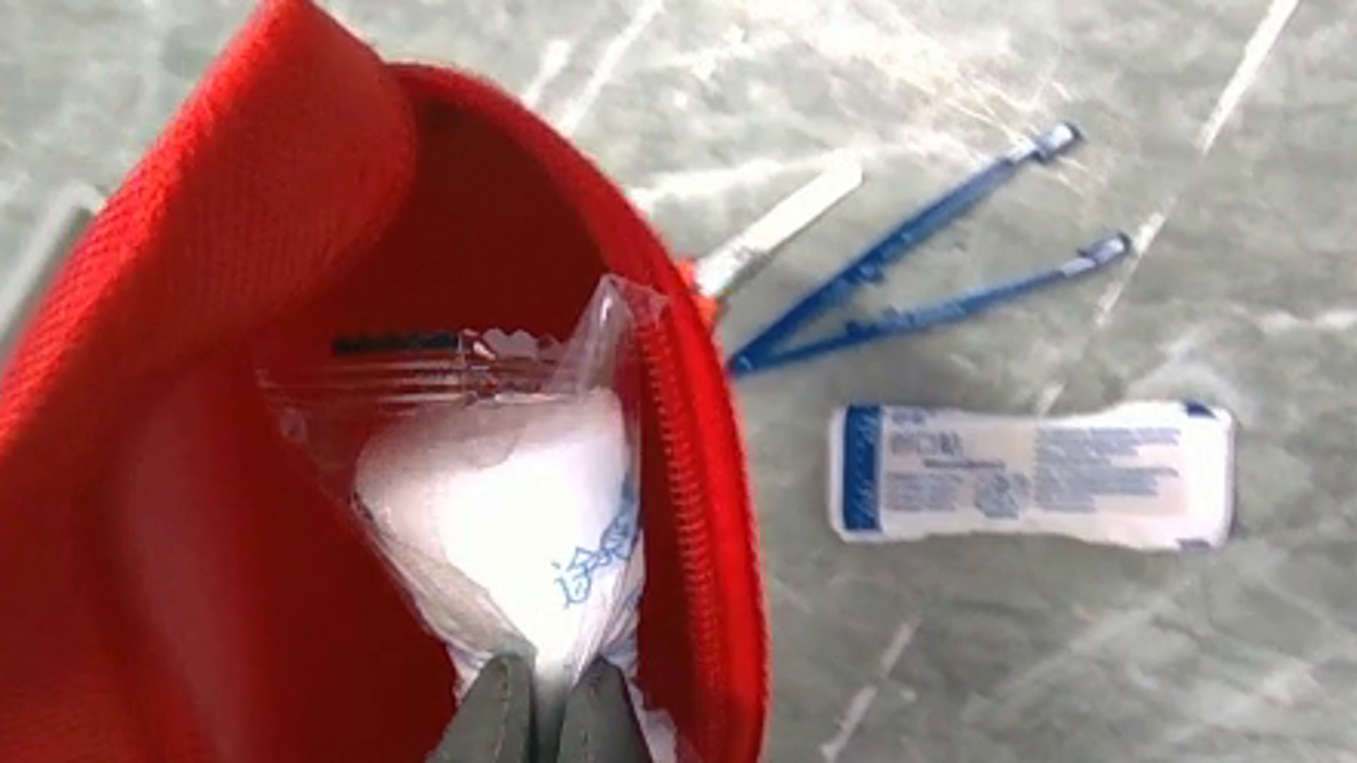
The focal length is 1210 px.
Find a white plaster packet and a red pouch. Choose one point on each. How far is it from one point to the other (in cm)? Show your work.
White plaster packet: pixel (1133, 478), depth ≈ 25.7 cm
Red pouch: pixel (155, 672), depth ≈ 12.7 cm
Gap across the image ≈ 16.3 cm
Depth gap = 25.7 - 12.7 = 13.0 cm
Total distance = √(gap across the image² + depth gap²) = √(16.3² + 13.0²) = 20.8 cm
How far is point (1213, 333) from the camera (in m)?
0.255
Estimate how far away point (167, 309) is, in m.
0.116
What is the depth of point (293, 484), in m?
0.153
